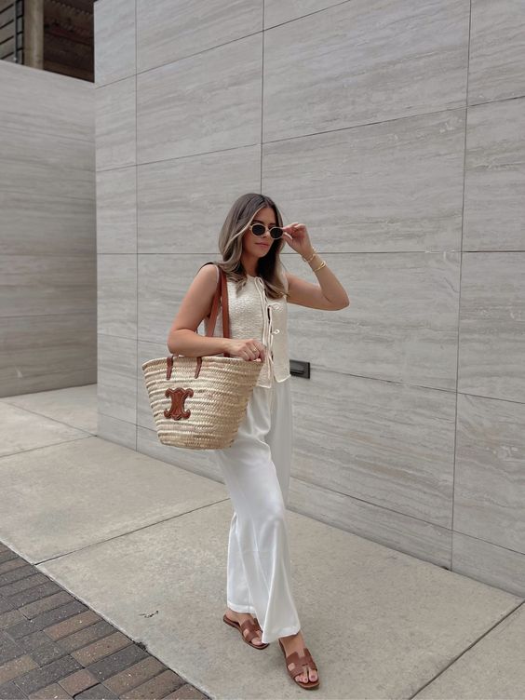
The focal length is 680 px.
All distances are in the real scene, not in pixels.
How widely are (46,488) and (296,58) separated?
340 cm

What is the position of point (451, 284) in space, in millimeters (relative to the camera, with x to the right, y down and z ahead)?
(993, -344, 3576)

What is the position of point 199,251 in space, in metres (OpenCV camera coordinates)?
(-0.47, -0.74, 5.13)

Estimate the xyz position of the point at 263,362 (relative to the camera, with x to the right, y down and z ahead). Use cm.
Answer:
(1, 5, 276)

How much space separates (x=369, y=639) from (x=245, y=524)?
0.82m

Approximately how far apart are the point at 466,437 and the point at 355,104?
1998 mm

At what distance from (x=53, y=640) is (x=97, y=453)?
113 inches

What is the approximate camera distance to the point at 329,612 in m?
3.22

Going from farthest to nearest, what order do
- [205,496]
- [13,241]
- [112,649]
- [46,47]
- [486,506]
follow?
[46,47] → [13,241] → [205,496] → [486,506] → [112,649]

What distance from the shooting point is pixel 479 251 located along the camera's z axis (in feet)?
11.3

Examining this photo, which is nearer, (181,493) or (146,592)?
(146,592)

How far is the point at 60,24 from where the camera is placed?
44.6 ft

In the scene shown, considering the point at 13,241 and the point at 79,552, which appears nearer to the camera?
the point at 79,552

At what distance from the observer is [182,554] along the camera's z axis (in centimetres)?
384

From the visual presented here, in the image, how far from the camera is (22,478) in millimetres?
5109

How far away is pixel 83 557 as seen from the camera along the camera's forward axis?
382 cm

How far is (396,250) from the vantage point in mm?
3818

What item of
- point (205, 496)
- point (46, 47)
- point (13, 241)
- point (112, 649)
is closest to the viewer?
point (112, 649)

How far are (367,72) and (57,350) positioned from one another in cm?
595

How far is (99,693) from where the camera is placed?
2637 mm

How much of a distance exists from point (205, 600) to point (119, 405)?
299 centimetres

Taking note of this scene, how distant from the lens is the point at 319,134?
4.18m

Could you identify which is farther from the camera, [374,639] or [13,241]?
[13,241]
